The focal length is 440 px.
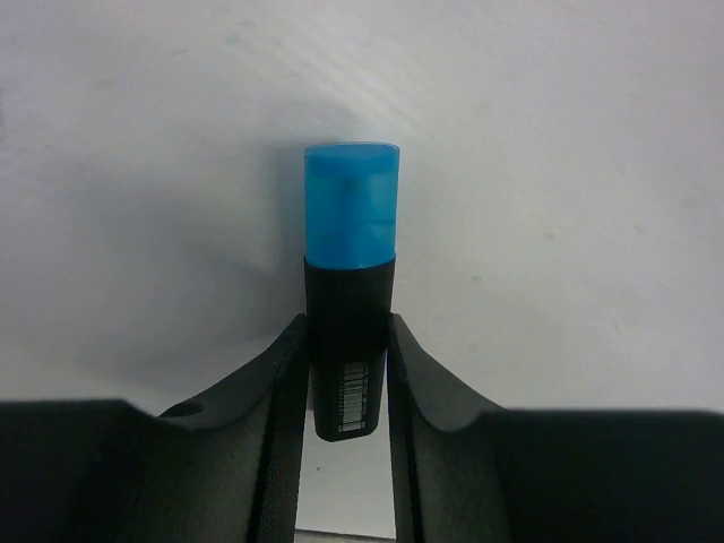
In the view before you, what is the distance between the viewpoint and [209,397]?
0.265 feet

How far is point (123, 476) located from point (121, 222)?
0.11 metres

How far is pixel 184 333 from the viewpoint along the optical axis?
14.2cm

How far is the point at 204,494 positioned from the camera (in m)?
0.05

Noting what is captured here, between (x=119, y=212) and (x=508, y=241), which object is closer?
(x=119, y=212)

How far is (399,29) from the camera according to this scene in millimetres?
131

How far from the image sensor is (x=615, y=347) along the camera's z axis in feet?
0.72

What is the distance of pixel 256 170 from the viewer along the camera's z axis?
0.13 m

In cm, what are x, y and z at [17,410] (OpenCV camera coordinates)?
(-2.7, 1.0, 3.3)

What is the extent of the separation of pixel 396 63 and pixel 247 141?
0.169 feet

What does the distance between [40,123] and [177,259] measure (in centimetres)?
4.8

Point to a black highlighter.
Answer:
[350, 296]

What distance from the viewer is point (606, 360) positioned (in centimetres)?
22.1

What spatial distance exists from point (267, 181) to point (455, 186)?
0.07 m

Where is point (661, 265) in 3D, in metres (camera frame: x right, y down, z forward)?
(0.140, -0.005, 0.209)

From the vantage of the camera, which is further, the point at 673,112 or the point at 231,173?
the point at 673,112

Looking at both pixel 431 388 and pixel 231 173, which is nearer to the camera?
pixel 431 388

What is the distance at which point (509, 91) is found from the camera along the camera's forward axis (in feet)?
0.49
